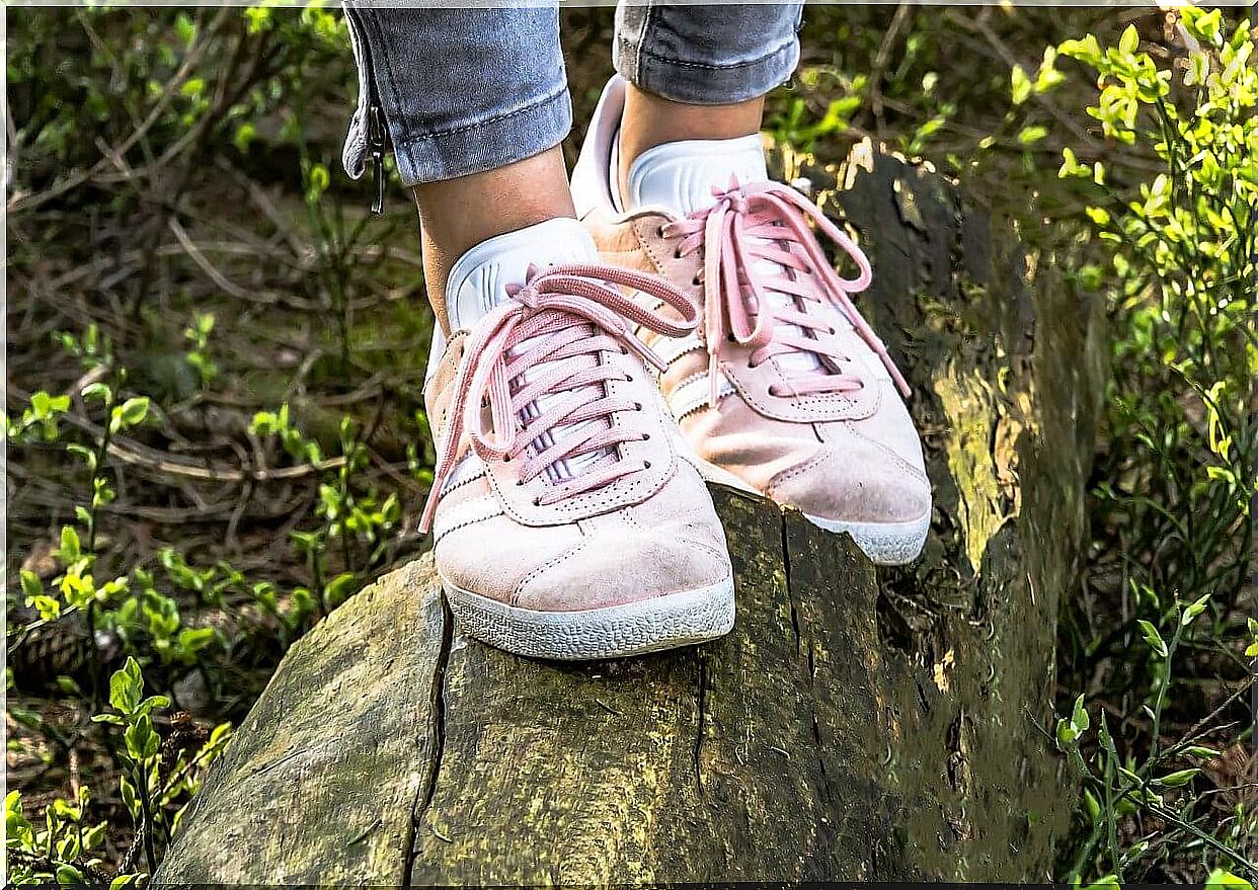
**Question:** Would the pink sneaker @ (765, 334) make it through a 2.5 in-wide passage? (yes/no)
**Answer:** No.

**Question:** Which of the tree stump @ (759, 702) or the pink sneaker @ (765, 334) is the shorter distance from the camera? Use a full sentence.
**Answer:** Between the tree stump @ (759, 702) and the pink sneaker @ (765, 334), the lens is nearest to the tree stump.

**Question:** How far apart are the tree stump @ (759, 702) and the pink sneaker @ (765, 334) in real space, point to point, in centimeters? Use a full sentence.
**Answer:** The tree stump @ (759, 702) and the pink sneaker @ (765, 334) are 16.8 cm apart.

